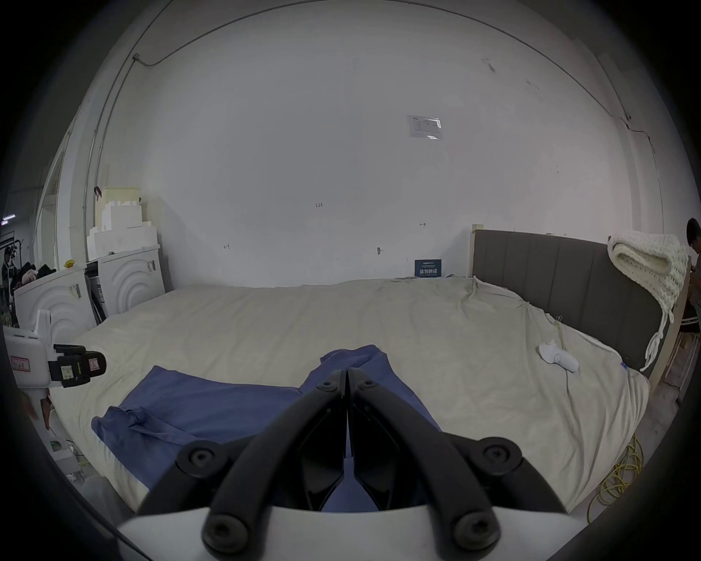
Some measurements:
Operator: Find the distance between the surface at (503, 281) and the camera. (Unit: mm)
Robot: 796 millimeters.
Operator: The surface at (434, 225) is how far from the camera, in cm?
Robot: 116.1 centimeters.
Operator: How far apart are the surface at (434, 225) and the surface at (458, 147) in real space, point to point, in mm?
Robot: 564 millimeters.
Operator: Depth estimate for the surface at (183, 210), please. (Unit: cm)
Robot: 112.4 centimeters.
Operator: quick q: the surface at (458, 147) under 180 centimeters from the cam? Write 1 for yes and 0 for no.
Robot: 1
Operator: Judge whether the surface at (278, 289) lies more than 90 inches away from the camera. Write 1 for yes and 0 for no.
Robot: 0
